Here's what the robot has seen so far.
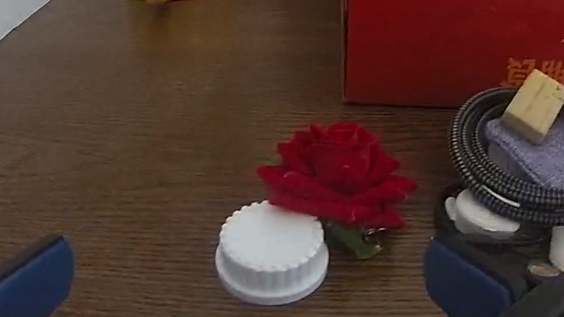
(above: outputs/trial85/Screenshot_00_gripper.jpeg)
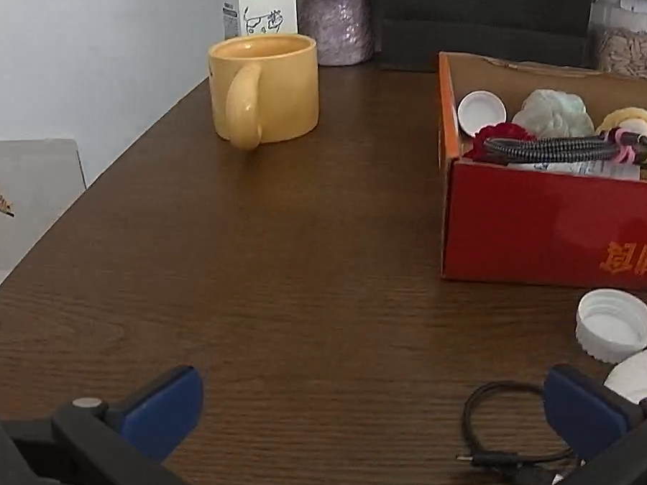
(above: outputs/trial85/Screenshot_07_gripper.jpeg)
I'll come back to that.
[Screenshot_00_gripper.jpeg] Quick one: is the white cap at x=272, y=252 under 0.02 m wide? no
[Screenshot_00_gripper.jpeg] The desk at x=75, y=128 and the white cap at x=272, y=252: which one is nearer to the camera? I'd say the white cap.
